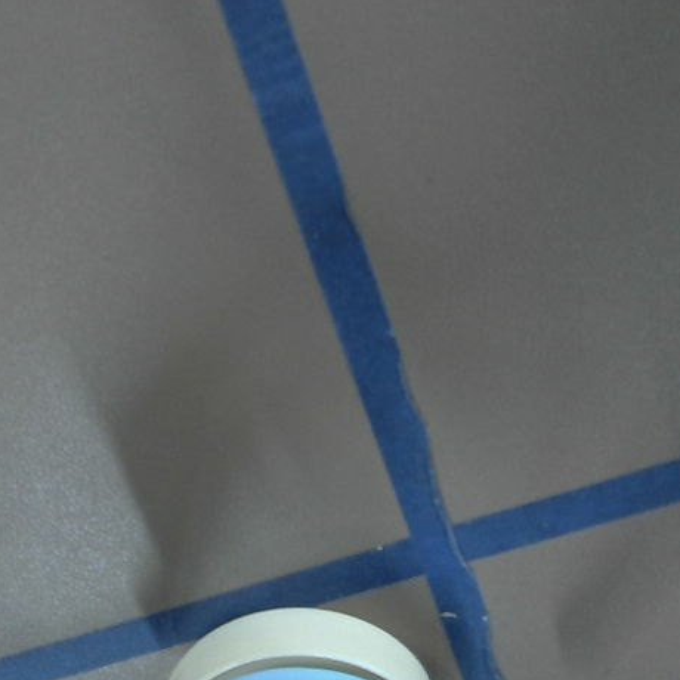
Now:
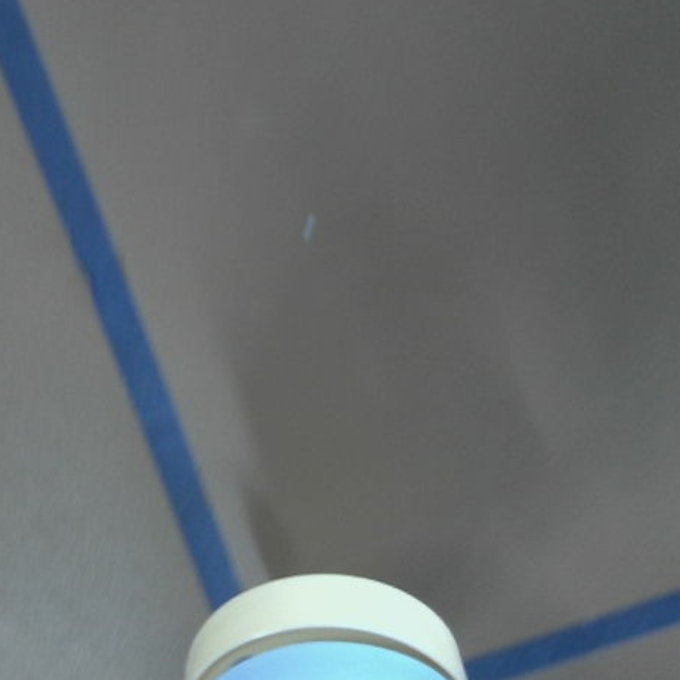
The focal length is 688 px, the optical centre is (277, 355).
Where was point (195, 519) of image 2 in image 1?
[341, 233]
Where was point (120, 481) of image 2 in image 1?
[233, 174]
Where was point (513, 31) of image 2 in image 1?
out of view
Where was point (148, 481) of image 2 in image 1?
[274, 173]
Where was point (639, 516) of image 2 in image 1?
out of view
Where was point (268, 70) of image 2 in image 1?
out of view
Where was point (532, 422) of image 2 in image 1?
out of view
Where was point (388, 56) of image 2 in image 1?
out of view
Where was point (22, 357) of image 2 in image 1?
out of view
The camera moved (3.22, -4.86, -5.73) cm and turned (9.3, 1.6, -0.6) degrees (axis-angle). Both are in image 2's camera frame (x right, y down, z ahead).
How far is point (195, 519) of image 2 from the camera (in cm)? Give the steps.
Match in image 1: (341, 233)
Lens distortion: small
With the camera's turn undone = (341, 233) rotated by (-9.3, -1.6, 0.6) degrees = (321, 347)
Parallax in y = 347 - 519 = -172 px
Pixels from centre = 347 - 355 = -8 px
Depth = (focal length · move down - pixels from centre · move ahead) / parallax = (688 · (-4.86) - (-8) · (-5.73)) / (-172) = (-3343.68 - 45.84) / (-172) = -3389.52 / (-172) = 19.7 cm
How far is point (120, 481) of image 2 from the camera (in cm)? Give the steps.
Match in image 1: (233, 174)
Lens distortion: small
With the camera's turn undone = (233, 174) rotated by (-9.3, -1.6, 0.6) degrees = (216, 289)
Parallax in y = 289 - 481 = -192 px
Pixels from centre = 289 - 355 = -66 px
Depth = (focal length · move down - pixels from centre · move ahead) / parallax = (688 · (-4.86) - (-66) · (-5.73)) / (-192) = (-3343.68 - 378.18) / (-192) = -3721.86 / (-192) = 19.4 cm
